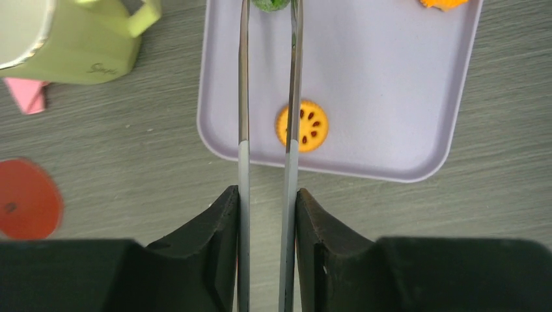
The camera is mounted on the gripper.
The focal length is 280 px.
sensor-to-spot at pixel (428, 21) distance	0.237 meters.
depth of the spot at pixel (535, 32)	0.238 meters.
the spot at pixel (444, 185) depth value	0.260 meters.
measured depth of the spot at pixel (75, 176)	0.274 meters.
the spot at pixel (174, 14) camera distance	0.248 meters.
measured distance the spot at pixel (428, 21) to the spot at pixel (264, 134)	0.171 meters.
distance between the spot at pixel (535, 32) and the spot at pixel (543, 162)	0.114 meters.
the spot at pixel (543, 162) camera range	0.253 meters.
